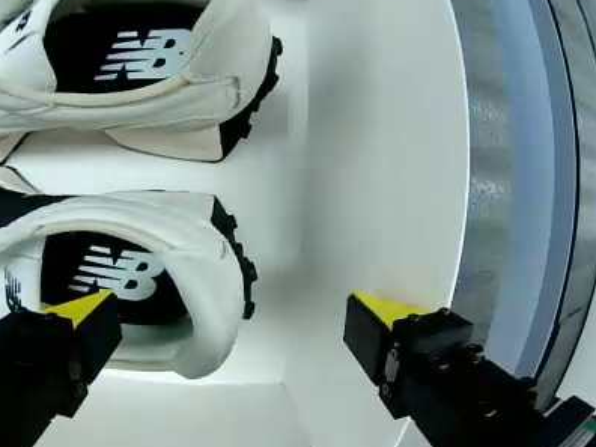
Q: So is the spot at pixel column 294, row 363 further from the camera than 16 inches, would you say?
a) Yes
b) No
A: b
Q: How far is the spot at pixel column 440, row 188 beyond the spot at pixel column 21, row 322 as seen from the camera?
a) 2.6 inches
b) 1.4 inches
A: b
Q: Which is the far one, the spot at pixel column 89, row 154 or the white shoebox located at column 389, row 107?
a) the spot at pixel column 89, row 154
b) the white shoebox located at column 389, row 107
A: a
